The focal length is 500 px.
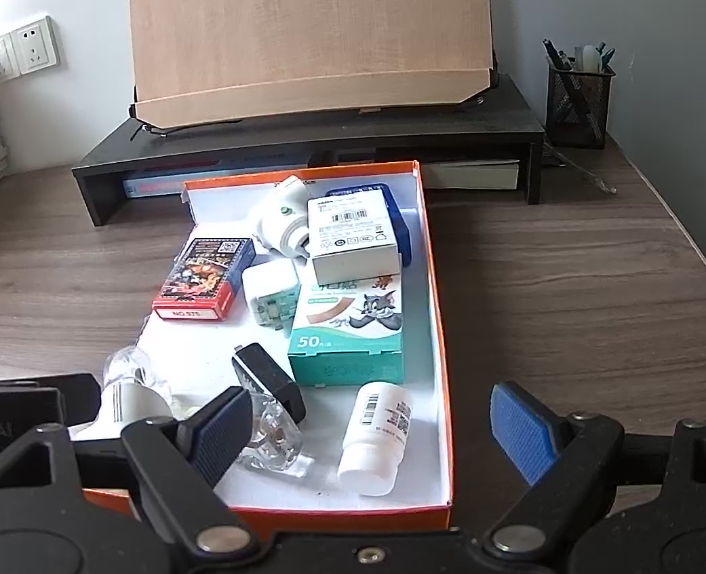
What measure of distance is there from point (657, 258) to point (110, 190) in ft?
1.894

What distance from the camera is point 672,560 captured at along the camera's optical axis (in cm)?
4.6

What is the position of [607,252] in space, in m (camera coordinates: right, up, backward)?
(0.217, 0.028, -0.395)

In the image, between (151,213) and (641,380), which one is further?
(151,213)

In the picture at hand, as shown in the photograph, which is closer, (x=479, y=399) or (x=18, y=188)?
(x=479, y=399)

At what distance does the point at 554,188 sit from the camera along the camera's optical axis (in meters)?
0.482

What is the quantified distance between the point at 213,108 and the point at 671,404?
1.595 ft

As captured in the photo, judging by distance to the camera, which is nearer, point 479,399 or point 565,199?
point 479,399

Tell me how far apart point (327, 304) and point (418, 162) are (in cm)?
18.1

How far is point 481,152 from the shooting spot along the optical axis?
0.460 m

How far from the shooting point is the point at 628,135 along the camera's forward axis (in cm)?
61.1

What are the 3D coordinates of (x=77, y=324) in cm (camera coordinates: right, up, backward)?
(-24.1, -3.4, -39.8)

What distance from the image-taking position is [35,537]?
0.051 m

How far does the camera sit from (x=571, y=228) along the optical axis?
427mm

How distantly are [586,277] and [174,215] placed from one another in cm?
41.8

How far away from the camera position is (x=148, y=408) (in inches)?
10.21

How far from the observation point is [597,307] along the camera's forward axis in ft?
1.134
